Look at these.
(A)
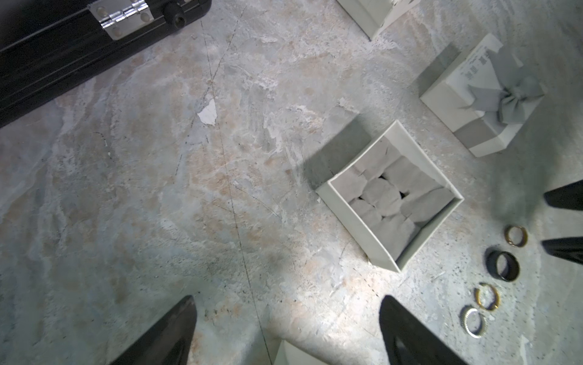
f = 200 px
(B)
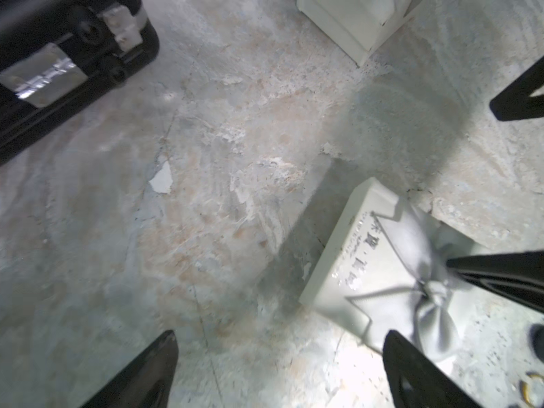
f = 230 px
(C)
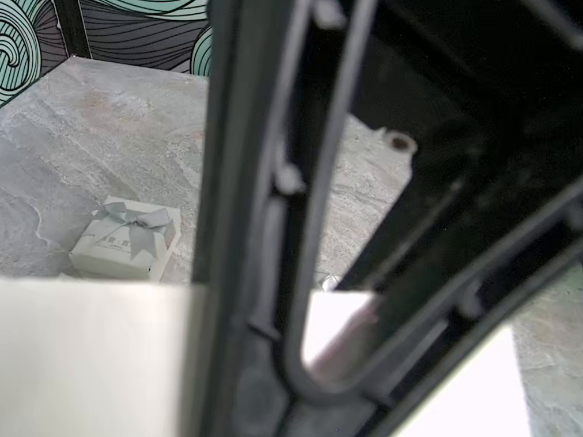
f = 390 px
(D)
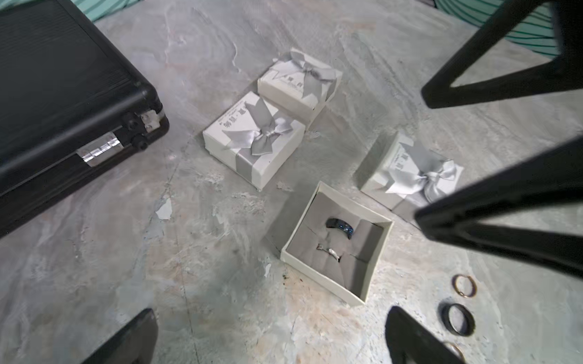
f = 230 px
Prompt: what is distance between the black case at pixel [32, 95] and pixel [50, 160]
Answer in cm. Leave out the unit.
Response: 6.5

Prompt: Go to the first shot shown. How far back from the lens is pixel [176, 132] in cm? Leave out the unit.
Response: 16.5

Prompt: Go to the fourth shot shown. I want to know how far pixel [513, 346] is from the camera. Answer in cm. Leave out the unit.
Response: 21.2

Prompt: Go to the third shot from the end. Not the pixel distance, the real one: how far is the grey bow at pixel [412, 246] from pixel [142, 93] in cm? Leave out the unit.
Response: 19.7

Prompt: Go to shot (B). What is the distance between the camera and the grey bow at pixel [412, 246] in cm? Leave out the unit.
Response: 11.1

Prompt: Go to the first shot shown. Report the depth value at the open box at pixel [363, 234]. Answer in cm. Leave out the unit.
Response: 14.3

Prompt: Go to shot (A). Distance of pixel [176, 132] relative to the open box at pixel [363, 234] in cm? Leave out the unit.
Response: 16.1

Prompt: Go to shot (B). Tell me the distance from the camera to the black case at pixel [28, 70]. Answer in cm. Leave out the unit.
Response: 12.6

